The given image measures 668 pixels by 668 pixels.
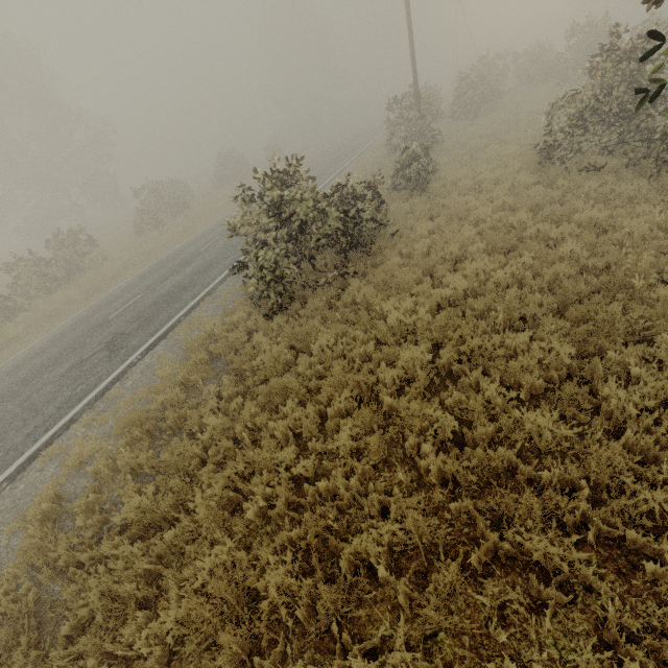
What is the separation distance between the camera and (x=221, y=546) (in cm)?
429

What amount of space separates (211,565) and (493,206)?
11.2 m

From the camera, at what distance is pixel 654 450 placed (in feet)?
12.5

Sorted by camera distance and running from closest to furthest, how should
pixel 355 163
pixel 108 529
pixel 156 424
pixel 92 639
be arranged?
1. pixel 92 639
2. pixel 108 529
3. pixel 156 424
4. pixel 355 163

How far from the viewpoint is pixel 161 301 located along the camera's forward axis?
12.6 meters

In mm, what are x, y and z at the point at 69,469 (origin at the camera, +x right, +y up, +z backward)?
(-5307, -2711, -6699)

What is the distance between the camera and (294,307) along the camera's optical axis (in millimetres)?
9320

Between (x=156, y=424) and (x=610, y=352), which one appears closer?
(x=610, y=352)

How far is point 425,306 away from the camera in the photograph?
7.05m

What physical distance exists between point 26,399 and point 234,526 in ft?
27.7

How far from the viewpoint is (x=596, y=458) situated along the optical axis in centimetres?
382

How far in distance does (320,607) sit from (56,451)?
23.6ft

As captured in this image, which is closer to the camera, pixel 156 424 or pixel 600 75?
pixel 156 424

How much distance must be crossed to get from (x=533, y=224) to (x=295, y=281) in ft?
21.3

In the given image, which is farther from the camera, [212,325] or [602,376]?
[212,325]

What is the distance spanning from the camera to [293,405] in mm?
6098

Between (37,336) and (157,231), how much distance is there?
586 inches

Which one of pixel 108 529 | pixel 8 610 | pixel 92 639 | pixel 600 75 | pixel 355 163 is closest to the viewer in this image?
pixel 92 639

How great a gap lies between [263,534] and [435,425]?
2.87 metres

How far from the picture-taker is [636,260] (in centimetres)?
608

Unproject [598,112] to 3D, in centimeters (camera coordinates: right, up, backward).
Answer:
(771, 646, -973)

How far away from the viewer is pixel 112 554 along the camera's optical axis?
4863mm
